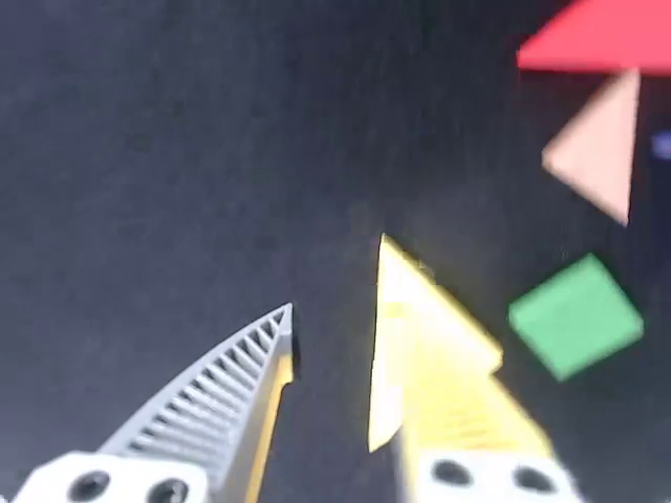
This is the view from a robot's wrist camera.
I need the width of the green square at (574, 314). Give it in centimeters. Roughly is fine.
About 4 centimeters

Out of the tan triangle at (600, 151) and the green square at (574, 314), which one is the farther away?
The green square

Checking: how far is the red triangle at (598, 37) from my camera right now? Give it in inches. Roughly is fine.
About 5 inches

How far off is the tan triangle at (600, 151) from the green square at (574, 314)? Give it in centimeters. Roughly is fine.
About 6 centimeters

